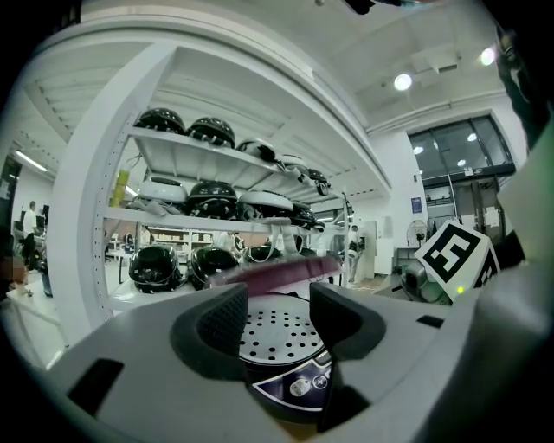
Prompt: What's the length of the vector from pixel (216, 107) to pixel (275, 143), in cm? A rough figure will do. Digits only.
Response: 96

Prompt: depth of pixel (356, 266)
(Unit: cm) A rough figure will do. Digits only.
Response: 329

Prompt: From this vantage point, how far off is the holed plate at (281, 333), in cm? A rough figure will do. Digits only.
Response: 23

